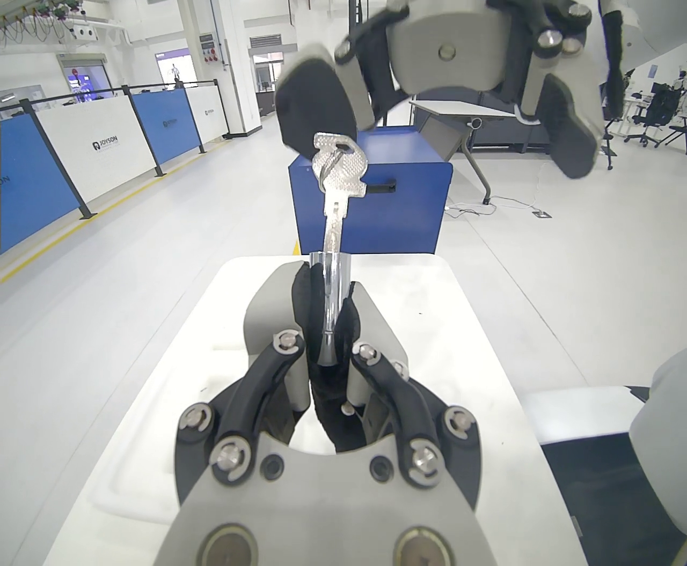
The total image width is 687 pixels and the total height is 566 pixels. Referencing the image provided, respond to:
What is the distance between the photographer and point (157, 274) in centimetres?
175.4

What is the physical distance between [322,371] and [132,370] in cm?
144.6

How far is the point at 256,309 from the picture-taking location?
0.093 metres

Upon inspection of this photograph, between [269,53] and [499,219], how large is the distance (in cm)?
696.6

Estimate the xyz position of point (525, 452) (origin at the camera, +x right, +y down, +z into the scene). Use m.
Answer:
(0.251, 0.210, 0.309)

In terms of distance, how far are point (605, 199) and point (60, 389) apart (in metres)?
4.444

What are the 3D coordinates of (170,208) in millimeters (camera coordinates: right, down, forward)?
(-1675, -841, 2669)

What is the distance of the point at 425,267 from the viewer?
0.641 metres

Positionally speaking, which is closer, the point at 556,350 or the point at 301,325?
the point at 301,325

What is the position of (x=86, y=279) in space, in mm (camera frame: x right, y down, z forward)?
(-1754, -61, 1769)

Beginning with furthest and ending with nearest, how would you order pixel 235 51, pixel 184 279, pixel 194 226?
pixel 235 51, pixel 194 226, pixel 184 279

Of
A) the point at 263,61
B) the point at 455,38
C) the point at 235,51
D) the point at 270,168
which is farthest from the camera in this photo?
the point at 263,61

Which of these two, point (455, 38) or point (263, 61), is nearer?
point (455, 38)

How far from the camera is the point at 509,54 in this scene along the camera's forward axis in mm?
104

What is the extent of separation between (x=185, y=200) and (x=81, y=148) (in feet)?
4.060

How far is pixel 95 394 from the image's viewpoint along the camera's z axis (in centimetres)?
107.4

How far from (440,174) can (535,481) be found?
0.608 metres

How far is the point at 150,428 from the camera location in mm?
340

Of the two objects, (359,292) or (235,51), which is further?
(235,51)

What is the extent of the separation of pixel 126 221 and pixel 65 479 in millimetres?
2432

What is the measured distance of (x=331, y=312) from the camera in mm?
108

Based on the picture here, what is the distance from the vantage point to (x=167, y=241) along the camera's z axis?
2.122 m

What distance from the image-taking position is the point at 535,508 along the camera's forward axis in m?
0.261
